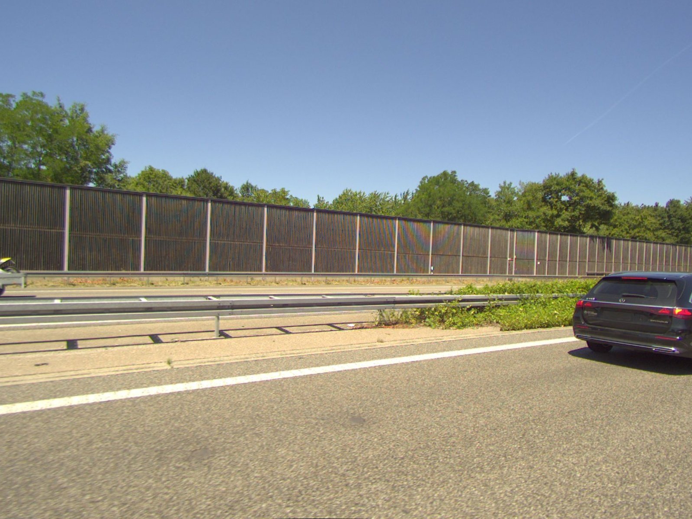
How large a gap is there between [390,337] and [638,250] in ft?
209

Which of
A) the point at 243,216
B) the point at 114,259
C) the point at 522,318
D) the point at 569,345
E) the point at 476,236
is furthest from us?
the point at 476,236

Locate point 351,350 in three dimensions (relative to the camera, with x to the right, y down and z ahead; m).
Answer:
(0.08, 1.49, 7.28)

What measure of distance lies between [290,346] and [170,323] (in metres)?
3.19

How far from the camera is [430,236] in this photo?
39.0 m

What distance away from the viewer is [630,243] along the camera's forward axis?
58.1 m

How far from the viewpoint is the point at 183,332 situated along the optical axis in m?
8.04

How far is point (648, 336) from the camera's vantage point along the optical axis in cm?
558

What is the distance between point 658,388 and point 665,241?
71.9m

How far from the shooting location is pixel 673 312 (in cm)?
603

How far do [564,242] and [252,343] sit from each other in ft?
162

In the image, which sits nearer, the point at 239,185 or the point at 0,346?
the point at 0,346

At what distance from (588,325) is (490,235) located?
40.2 meters

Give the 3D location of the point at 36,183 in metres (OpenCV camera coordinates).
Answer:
(-16.89, -3.98, 22.37)

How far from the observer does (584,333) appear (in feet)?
17.2

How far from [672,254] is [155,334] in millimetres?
77329

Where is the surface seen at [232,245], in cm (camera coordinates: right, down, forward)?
(-774, -94, 2867)

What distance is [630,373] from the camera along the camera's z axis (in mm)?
5522

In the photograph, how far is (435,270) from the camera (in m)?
39.6

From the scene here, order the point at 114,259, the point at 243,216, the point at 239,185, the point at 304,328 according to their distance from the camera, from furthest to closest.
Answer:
1. the point at 239,185
2. the point at 243,216
3. the point at 114,259
4. the point at 304,328

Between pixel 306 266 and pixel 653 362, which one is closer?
pixel 653 362

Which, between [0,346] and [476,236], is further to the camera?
[476,236]

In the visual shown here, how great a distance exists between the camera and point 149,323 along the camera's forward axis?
8.71 metres
